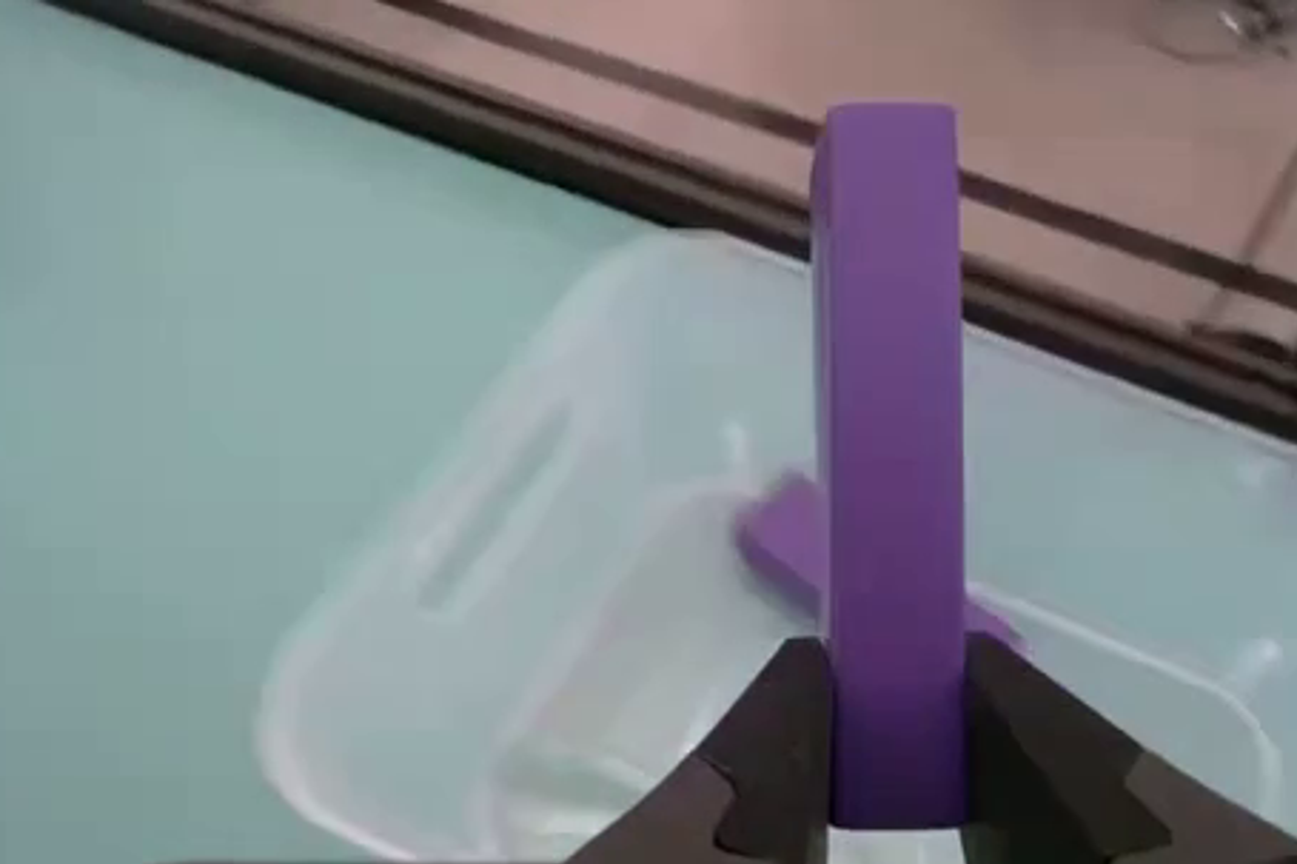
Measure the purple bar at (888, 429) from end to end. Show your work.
Physical size ≈ 7.8 cm
Endpoints: (883, 103), (896, 827)
Size in the image = sqrt((896 - 883)^2 + (827 - 103)^2) = 724 px
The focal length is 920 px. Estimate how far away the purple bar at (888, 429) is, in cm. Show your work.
Depth = focal length * physical size / size in the image = 920 * 7.8 / 724 = 9.9 cm
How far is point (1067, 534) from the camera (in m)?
0.255
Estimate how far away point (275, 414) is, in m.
0.268
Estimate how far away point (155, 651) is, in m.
0.229
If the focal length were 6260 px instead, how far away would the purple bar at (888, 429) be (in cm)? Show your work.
Depth = focal length * physical size / size in the image = 6260 * 7.8 / 724 = 67.4 cm
